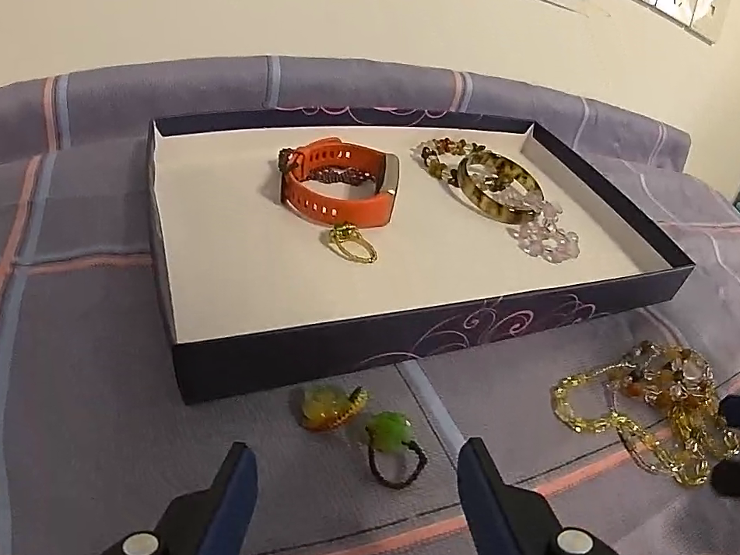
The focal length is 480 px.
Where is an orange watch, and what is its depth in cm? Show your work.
Position in the image: (328, 159)
Opposite edges: (281, 178), (397, 186)
Apparent size = sqrt((397 - 281)**2 + (186 - 178)**2) = 116 px
Actual size ~ 6.0 cm
Depth = focal length * actual size / apparent size = 480 * 6.0 / 116 = 24.8 cm
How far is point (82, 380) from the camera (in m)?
0.156
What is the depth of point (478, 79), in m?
0.387
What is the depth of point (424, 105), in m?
0.377
